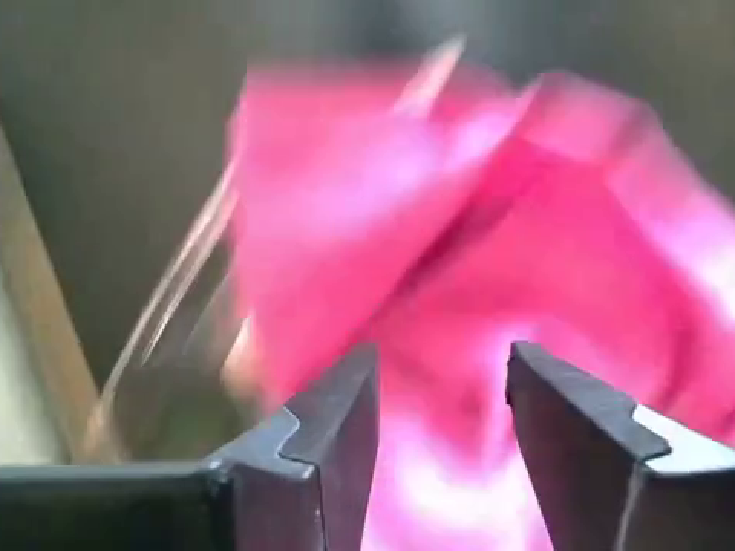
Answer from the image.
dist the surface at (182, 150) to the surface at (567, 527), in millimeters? Roughly 288 millimeters in a straight line.
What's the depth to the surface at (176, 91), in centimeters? Approximately 30 centimeters.
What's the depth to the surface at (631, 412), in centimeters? The surface at (631, 412) sits about 7 centimeters away.
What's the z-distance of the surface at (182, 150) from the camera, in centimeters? I'd say 30 centimeters.
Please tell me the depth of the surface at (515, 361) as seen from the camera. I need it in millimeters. The depth is 97 millimeters.
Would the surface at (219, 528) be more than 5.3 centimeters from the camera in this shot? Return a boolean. False
